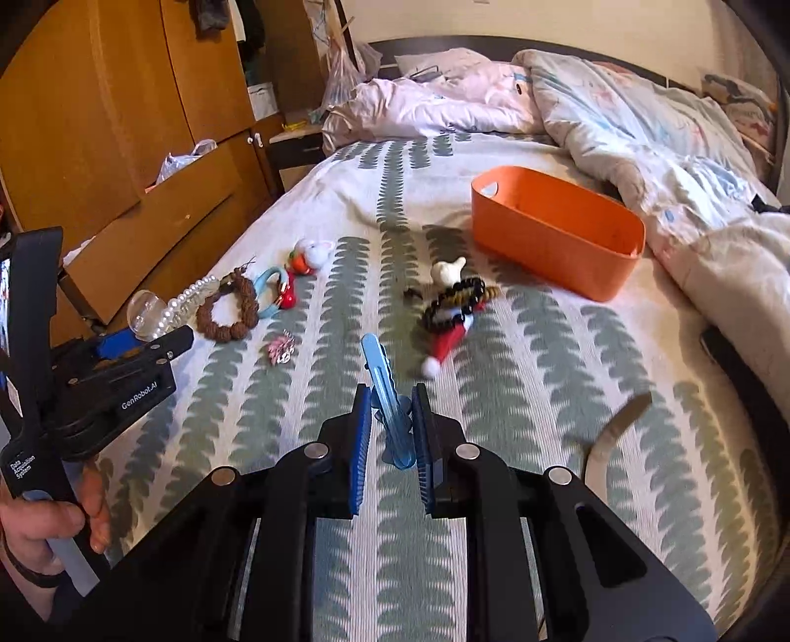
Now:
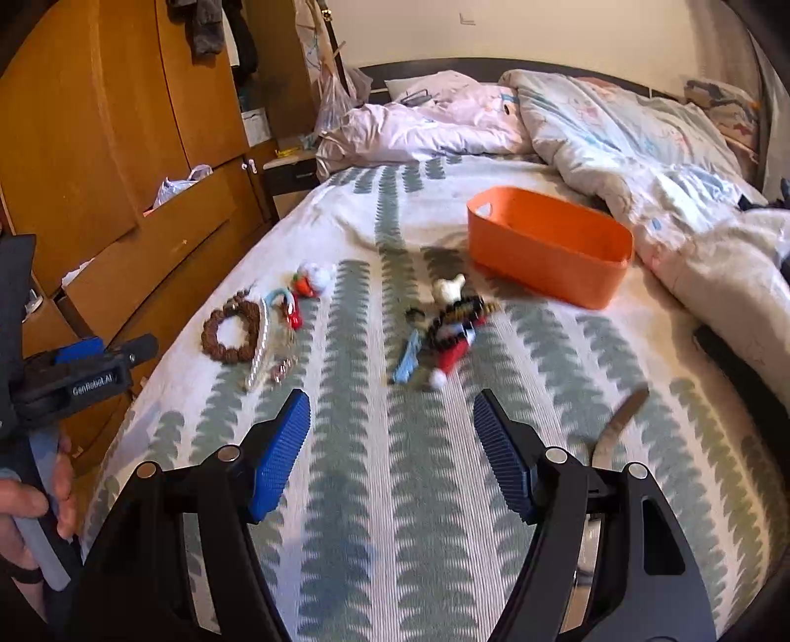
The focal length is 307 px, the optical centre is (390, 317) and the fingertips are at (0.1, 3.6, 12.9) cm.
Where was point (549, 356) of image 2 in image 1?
[550, 348]
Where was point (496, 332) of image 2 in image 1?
[496, 319]
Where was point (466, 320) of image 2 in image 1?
[465, 304]
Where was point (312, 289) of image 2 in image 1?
[309, 266]
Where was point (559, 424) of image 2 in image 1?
[555, 423]
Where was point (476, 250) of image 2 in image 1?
[479, 231]
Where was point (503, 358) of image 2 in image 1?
[501, 347]
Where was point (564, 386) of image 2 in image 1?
[563, 383]
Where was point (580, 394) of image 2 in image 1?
[579, 392]
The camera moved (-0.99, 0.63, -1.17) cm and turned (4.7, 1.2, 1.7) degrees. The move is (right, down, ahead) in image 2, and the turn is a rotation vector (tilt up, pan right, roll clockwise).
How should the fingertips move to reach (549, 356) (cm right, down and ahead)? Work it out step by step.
Same point in image 1: (550, 348)
Lens distortion: too large to triangulate
Depth by eye ≈ 23.2 cm
Right of the camera ≈ 13.4 cm
Down from the camera ≈ 3.3 cm
Offset = (right, down, depth) − fingertips = (13.4, 3.3, 23.2) − (0.1, 3.6, 12.9) = (13.3, -0.3, 10.3) cm
Would closing now pinch that exact spot? no
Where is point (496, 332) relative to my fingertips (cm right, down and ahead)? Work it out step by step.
Same point in image 1: (496, 319)
Lens distortion: small
With the camera's turn undone = (496, 319) rotated by (-4.7, -1.2, -1.7) degrees = (490, 341)
Shift in y = 341 − 332 = 9 px, too small to triangulate
Depth by eye ≈ 26.7 cm
Right of the camera ≈ 9.7 cm
Down from the camera ≈ 1.4 cm
Offset = (right, down, depth) − fingertips = (9.7, 1.4, 26.7) − (0.1, 3.6, 12.9) = (9.6, -2.2, 13.8) cm
Would closing now pinch that exact spot? no
